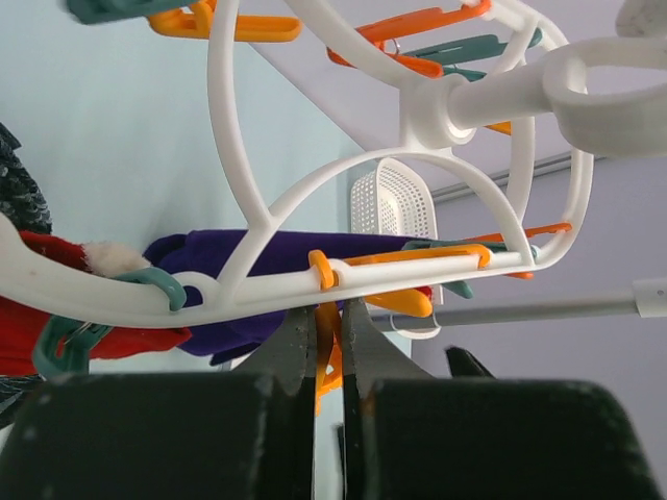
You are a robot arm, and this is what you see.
Query: Work out whether point (x=647, y=267) or point (x=174, y=182) is the more distant one.
Result: point (x=647, y=267)
Query: Guess how far point (x=399, y=190) is from the lens. Use millimeters. A rough figure will do.
Result: 933
Query: nearer the camera? point (x=192, y=46) or point (x=639, y=373)
Result: point (x=192, y=46)
